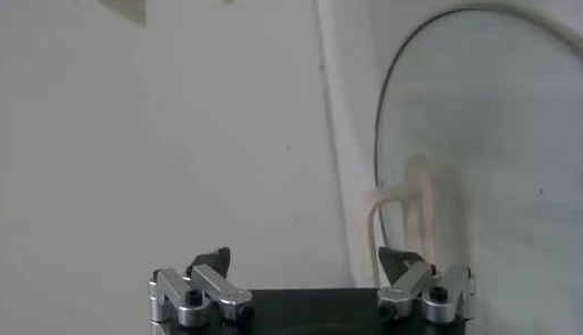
How much distance lies between the spot at pixel x=234, y=78 and the spot at pixel x=440, y=198, point to point in centimetres?
35.6cm
I'm trying to tell which is farther from the camera, the spot at pixel x=234, y=78 or the spot at pixel x=568, y=193.
The spot at pixel x=234, y=78
quick q: the spot at pixel x=135, y=262 under 30cm from the cam?
No
